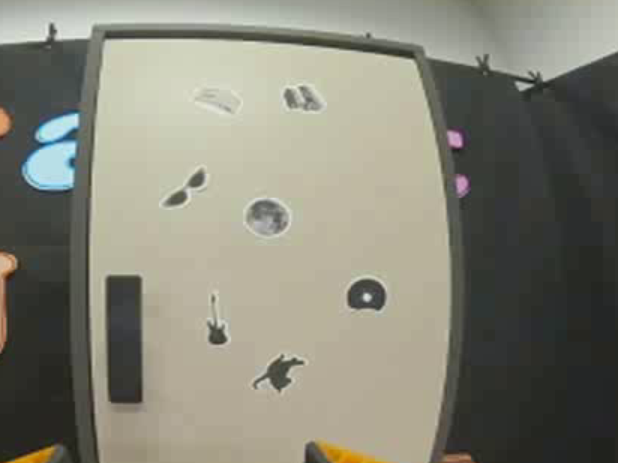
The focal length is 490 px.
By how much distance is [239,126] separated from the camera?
1.489 feet

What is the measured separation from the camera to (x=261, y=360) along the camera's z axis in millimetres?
418

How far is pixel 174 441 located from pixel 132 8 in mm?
1491

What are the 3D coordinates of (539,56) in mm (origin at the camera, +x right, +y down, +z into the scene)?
(938, -766, 1587)

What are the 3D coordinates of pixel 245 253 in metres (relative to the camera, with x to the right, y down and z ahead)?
(-0.057, 0.023, 0.429)

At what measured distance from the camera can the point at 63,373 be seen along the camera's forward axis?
785mm

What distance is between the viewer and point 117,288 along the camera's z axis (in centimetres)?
36.6

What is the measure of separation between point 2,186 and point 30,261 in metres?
0.195

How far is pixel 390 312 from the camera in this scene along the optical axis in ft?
1.505

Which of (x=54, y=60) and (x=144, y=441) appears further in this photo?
(x=54, y=60)

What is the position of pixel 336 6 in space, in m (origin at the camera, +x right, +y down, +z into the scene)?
(0.158, -0.966, 1.638)

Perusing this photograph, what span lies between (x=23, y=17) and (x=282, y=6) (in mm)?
892

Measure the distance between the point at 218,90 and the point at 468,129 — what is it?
92.5 cm

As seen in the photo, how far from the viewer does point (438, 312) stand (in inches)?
18.57

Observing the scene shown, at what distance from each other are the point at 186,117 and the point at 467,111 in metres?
0.987

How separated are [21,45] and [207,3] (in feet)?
2.399

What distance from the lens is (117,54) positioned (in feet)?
1.445

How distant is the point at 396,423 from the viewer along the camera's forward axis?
44.8cm

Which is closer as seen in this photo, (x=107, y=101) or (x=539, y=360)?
(x=107, y=101)

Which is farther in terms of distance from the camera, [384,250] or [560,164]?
[560,164]

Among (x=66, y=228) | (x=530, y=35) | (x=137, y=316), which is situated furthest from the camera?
(x=530, y=35)

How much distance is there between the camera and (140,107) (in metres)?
0.431

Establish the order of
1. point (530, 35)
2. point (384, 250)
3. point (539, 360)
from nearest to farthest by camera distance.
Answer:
point (384, 250), point (539, 360), point (530, 35)
